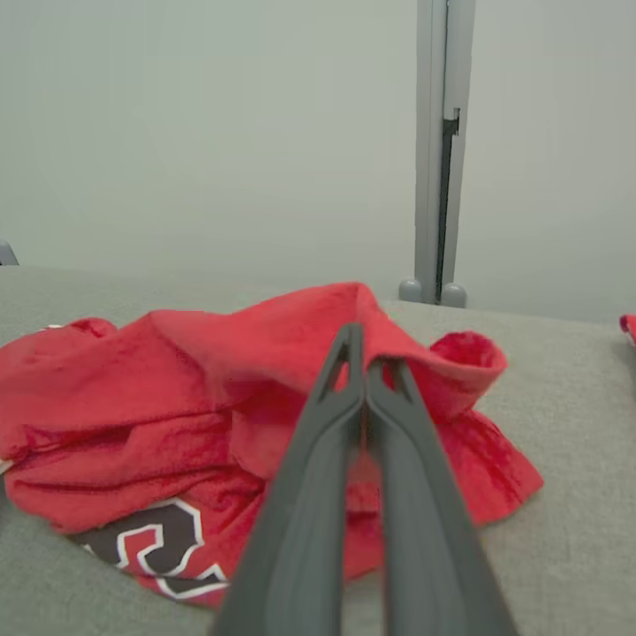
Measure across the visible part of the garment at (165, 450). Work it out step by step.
True span ~ 13.4 cm
Edges: (147, 315), (185, 599)
Span in the image = sqrt((185 - 147)**2 + (599 - 315)**2) = 287 px
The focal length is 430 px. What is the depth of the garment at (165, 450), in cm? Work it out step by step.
Depth = focal length * true span / span in the image = 430 * 13.4 / 287 = 20.1 cm
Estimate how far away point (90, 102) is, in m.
0.715
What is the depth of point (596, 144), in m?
0.526
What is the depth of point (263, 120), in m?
0.640
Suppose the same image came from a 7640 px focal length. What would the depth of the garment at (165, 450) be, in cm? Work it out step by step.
Depth = focal length * true span / span in the image = 7640 * 13.4 / 287 = 356.7 cm
